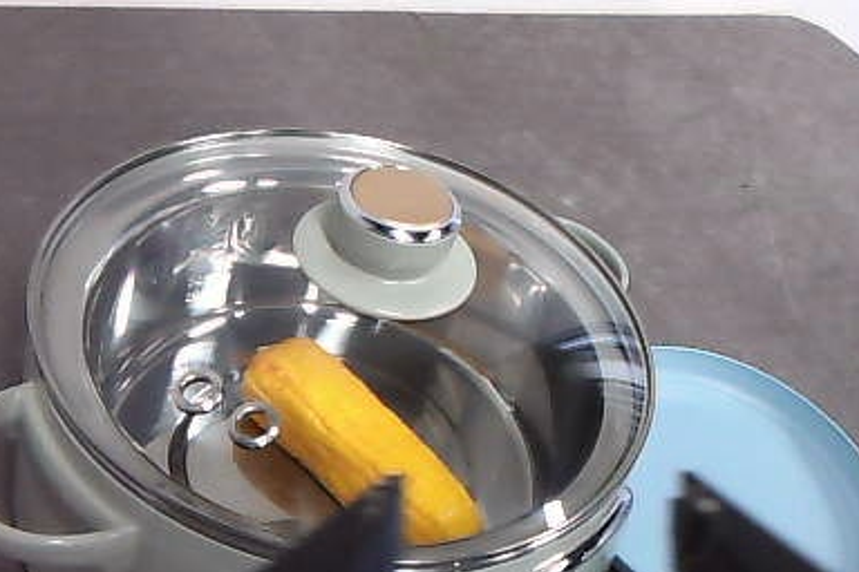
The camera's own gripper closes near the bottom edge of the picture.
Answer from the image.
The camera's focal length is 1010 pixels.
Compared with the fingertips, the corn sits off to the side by 8.0 centimetres left.
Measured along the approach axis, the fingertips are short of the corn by 26.4 centimetres.
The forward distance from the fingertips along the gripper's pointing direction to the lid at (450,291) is 24.8 centimetres.
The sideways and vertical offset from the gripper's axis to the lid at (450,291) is 3.4 centimetres left and 5.7 centimetres down.
